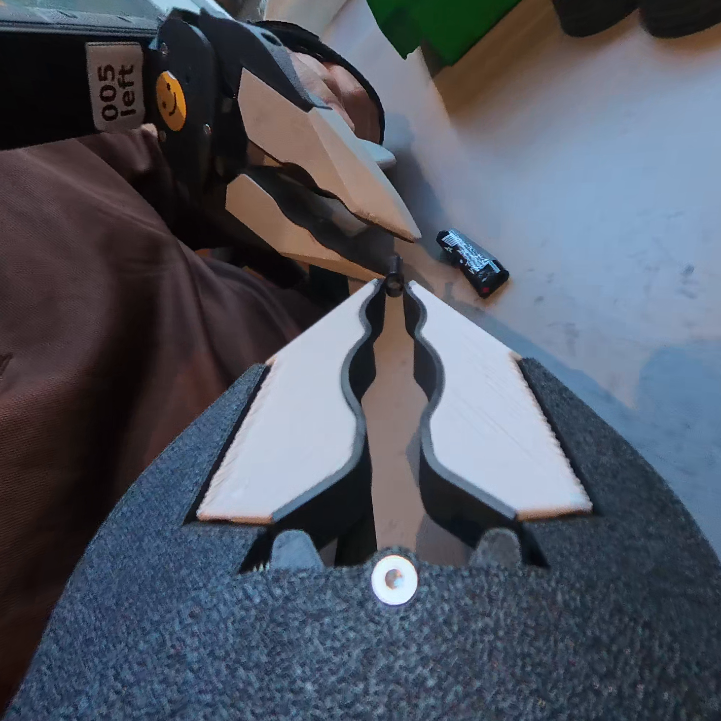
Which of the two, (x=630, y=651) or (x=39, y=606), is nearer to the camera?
(x=630, y=651)

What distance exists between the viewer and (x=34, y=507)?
0.220 metres

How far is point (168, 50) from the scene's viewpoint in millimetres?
179

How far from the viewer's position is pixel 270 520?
6.7cm

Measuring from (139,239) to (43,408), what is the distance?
0.444 feet

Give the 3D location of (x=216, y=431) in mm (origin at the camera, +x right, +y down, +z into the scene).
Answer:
(-27, 13, 82)

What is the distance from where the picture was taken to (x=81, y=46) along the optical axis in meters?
0.162

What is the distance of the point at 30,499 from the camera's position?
0.721 ft

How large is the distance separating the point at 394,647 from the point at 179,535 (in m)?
0.036

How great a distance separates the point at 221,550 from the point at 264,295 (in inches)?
11.72

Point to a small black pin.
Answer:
(393, 278)

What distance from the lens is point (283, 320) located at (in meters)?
0.329

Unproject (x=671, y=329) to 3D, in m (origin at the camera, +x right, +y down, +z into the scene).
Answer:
(0.095, -0.010, 0.112)

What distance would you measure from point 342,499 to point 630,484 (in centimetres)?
5.0

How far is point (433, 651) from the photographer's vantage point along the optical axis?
4.8 cm

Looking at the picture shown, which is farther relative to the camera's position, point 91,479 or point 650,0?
point 91,479

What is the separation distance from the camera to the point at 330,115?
0.149m

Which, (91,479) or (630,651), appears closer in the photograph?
(630,651)
